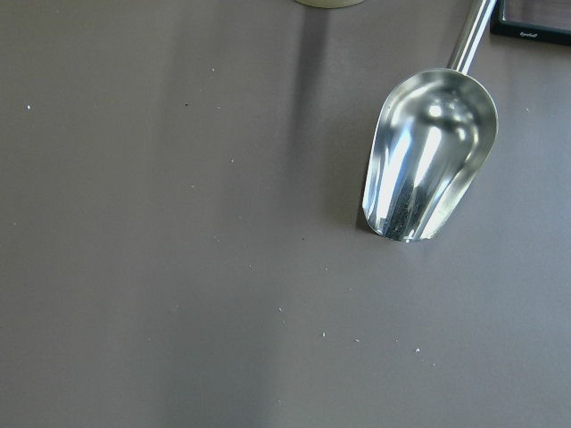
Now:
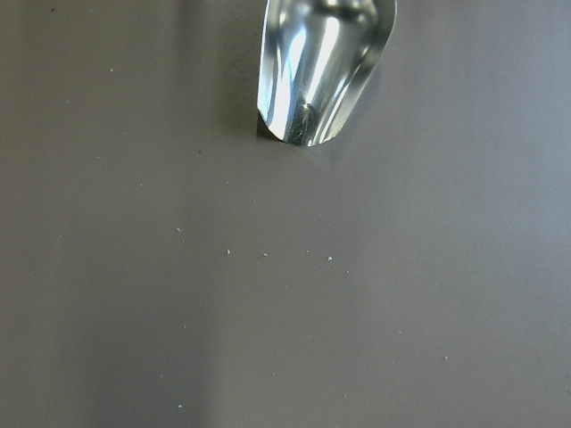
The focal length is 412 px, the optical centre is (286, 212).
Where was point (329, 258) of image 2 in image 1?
[417, 349]
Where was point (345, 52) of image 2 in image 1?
[446, 158]
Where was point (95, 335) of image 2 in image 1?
[199, 400]
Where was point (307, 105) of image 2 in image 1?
[406, 204]
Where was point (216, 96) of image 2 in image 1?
[321, 189]
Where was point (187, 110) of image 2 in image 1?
[295, 199]
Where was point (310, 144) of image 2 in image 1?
[405, 239]
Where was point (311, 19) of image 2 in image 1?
[415, 127]
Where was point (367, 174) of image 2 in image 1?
[458, 271]
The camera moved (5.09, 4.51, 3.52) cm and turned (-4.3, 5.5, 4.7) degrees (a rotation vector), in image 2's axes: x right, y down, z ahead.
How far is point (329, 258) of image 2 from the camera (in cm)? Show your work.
Same point in image 1: (417, 349)
Lens distortion: small
Without the rotation = (417, 349) rotated by (4.3, -5.5, -4.7) degrees = (381, 303)
Disparity in x = 381 - 329 = 52 px
Pixels from centre = 381 - 286 = 95 px
Depth = (focal length · move right - pixels from centre · move ahead) / disparity = (412 · 5.09 - 95 · 3.52) / 52 = (2097.08 - 334.4) / 52 = 1762.68 / 52 = 33.9 cm
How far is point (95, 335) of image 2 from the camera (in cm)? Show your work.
Same point in image 1: (199, 400)
Lens distortion: small
Without the rotation = (199, 400) rotated by (4.3, -5.5, -4.7) degrees = (175, 376)
Disparity in x = 175 - 95 = 80 px
Pixels from centre = 175 - 286 = -111 px
Depth = (focal length · move right - pixels from centre · move ahead) / disparity = (412 · 5.09 - (-111) · 3.52) / 80 = (2097.08 - (-390.72)) / 80 = 2487.8 / 80 = 31.1 cm
